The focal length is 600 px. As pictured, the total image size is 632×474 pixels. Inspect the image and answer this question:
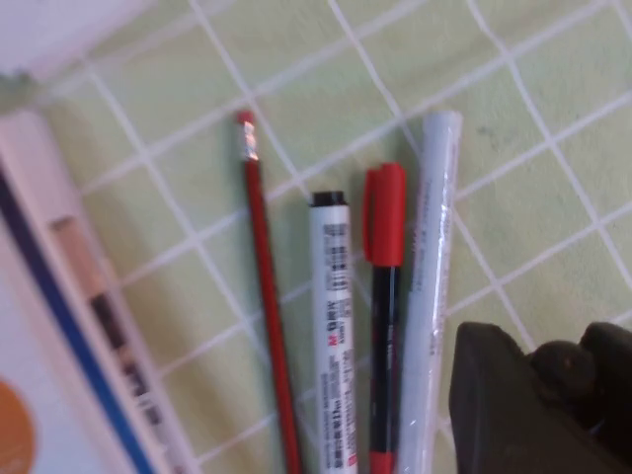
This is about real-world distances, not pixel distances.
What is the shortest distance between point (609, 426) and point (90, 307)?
0.193 m

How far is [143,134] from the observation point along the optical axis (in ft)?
0.793

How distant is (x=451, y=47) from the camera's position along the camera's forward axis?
0.241m

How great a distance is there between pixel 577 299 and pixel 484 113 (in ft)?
0.278

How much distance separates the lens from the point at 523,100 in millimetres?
242

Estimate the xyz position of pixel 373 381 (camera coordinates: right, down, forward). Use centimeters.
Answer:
(2.5, 5.5, 23.9)

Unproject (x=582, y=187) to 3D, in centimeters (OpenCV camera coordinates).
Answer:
(11.0, -2.3, 24.3)

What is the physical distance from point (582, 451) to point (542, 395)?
0.059 ft

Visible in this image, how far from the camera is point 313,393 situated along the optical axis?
246 millimetres

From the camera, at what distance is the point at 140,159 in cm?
24.2

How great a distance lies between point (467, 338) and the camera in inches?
4.28

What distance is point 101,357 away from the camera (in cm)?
22.5

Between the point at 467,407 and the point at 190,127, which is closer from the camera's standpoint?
the point at 467,407

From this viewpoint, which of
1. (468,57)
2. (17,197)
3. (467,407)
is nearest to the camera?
(467,407)

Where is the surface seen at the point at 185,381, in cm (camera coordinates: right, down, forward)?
(-5.1, 5.6, 24.4)

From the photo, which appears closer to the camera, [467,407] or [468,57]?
[467,407]

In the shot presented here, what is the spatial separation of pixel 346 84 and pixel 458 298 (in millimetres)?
98

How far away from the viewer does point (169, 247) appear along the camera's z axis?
9.54 inches

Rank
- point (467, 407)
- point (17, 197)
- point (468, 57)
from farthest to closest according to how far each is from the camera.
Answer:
point (468, 57) > point (17, 197) > point (467, 407)

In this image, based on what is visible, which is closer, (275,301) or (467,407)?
(467,407)

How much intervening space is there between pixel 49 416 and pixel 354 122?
156 mm

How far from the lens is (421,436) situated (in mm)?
234

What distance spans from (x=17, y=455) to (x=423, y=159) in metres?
0.180
